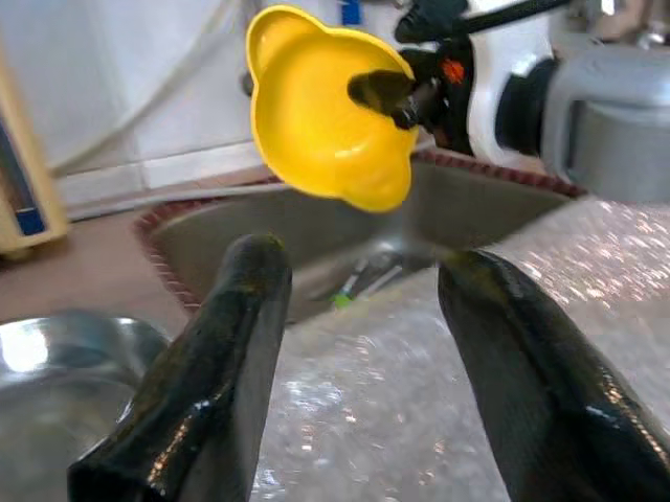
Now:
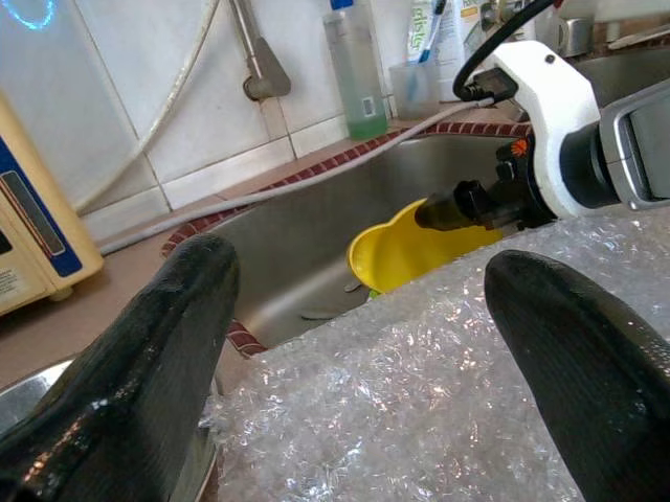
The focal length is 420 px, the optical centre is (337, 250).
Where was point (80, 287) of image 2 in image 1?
[40, 249]
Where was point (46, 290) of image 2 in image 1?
[5, 246]
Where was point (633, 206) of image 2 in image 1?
moved
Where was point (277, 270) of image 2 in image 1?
hidden
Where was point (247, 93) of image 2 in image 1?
[243, 87]
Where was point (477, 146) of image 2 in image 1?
[457, 180]
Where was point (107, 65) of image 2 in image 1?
[107, 31]
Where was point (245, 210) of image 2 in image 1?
[224, 202]
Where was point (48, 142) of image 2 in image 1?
[29, 96]
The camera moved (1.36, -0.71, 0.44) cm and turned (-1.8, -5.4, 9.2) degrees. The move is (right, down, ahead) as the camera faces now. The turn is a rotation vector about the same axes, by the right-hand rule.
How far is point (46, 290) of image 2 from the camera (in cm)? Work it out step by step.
Same point in image 1: (5, 246)
Lens distortion: small
Without the rotation = (5, 246) rotated by (1.8, 5.4, -9.2) degrees = (67, 280)
Disparity in x = 67 − 46 = 21 px
Pixels from centre = 67 − 337 = -270 px
Depth = (focal length × move right − pixels from centre × move ahead) / disparity = (420 × 1.36 − (-270) × 0.44) / 21 = (571.2 − (-118.8)) / 21 = 690 / 21 = 32.9 cm
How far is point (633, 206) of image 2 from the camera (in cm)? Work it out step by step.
Same point in image 1: it moved, so can't triangulate
Depth ≈ 20.1 cm
